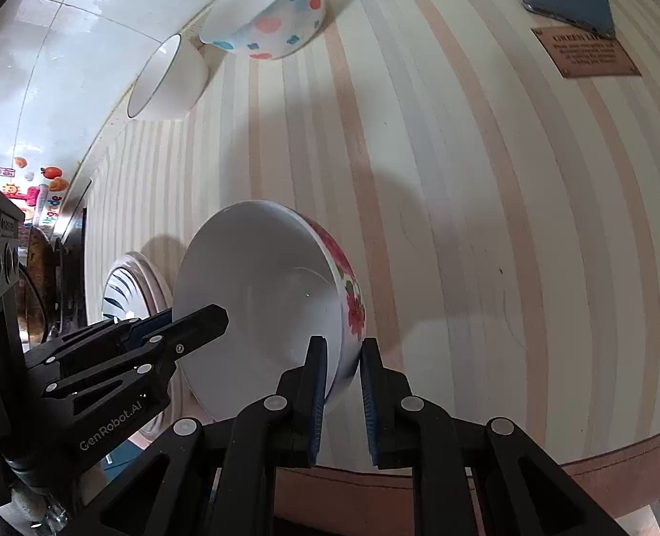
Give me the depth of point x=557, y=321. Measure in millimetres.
~120 millimetres
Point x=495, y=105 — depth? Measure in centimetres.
~13.5 centimetres
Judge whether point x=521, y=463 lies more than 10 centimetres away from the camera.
no
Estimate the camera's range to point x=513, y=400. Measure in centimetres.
~12.9 centimetres
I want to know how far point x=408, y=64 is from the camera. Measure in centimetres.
~16.2 centimetres
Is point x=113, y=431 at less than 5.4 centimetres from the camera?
no
